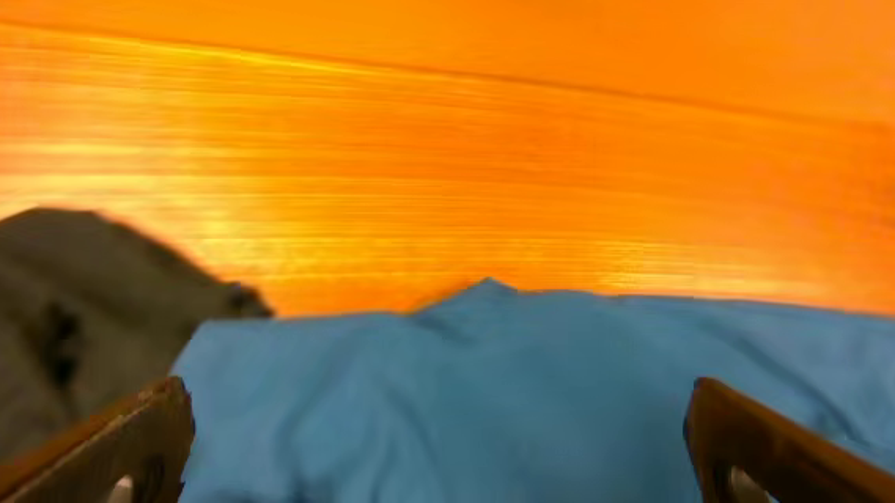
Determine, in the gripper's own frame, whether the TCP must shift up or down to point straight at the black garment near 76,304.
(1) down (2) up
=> 1
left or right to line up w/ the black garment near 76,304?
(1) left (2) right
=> 1
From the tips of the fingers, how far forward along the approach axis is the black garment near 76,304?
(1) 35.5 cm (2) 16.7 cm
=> 2
